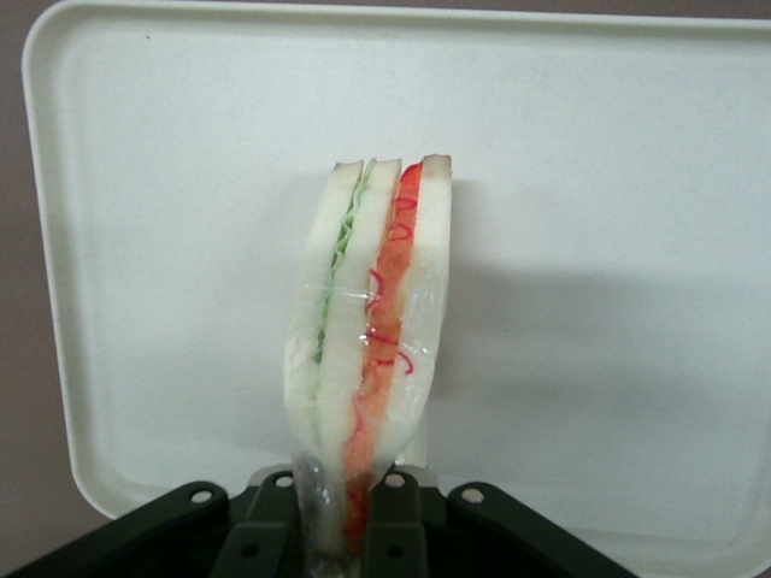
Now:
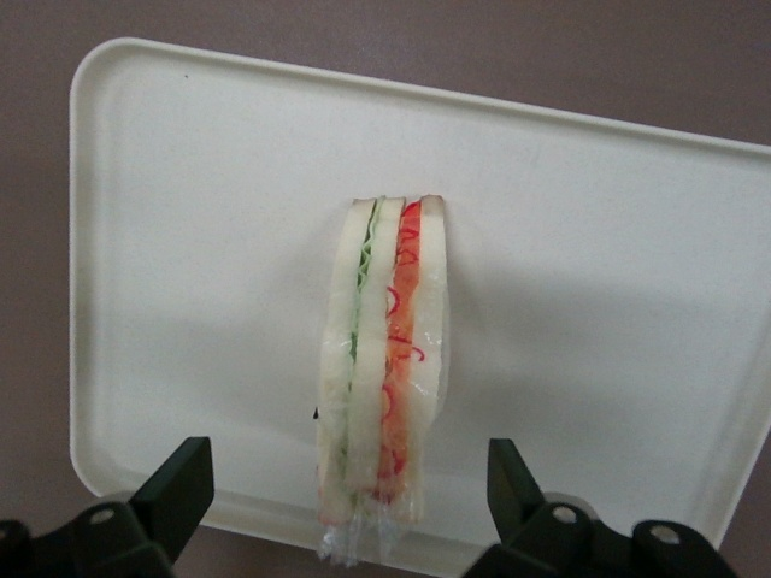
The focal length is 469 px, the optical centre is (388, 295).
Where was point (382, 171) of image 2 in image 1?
[375, 114]
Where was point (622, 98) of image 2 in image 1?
out of view
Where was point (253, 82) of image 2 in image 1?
[221, 33]
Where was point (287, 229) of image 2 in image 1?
[278, 194]
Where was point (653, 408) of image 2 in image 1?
[709, 345]
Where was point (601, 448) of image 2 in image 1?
[655, 397]
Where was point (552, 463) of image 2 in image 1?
[602, 420]
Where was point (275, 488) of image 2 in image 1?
hidden
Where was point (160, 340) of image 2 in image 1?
[155, 336]
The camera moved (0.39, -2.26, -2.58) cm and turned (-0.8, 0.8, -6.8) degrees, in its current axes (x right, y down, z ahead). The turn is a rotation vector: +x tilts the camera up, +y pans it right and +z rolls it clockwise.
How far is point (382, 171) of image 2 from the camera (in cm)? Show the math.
In image 1: (375, 114)
Lens distortion: small
With the camera's turn undone = (375, 114) rotated by (0.8, -0.8, 6.8) degrees = (390, 106)
Shift in y = 106 - 171 = -65 px
Pixels from centre = 106 - 295 = -189 px
Depth = (focal length · move down - pixels from centre · move ahead) / shift = (469 · (-2.26) - (-189) · (-2.58)) / (-65) = (-1059.94 - 487.62) / (-65) = -1547.56 / (-65) = 23.8 cm
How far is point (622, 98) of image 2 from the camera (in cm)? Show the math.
In image 1: out of view, so can't triangulate
Estimated depth ≈ 21.8 cm
